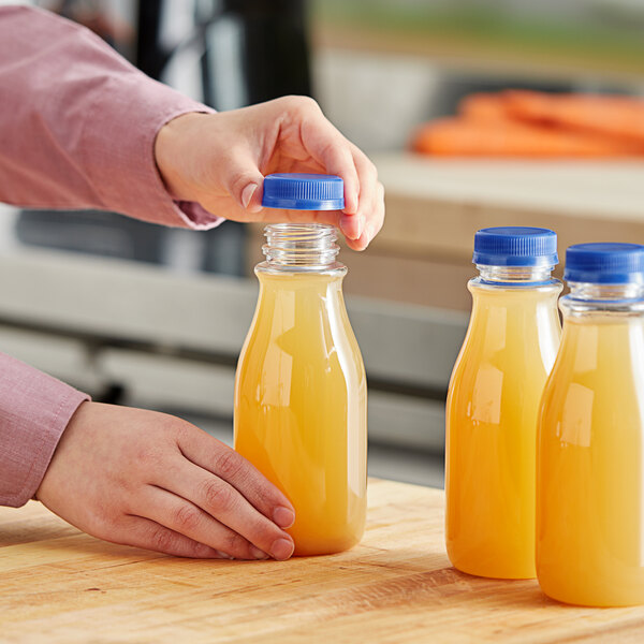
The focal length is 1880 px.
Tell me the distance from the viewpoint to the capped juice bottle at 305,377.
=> 957 millimetres
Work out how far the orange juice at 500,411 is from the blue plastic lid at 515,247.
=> 82 millimetres
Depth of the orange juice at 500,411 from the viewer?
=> 922 millimetres
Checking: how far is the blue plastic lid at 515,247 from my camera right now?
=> 906 millimetres
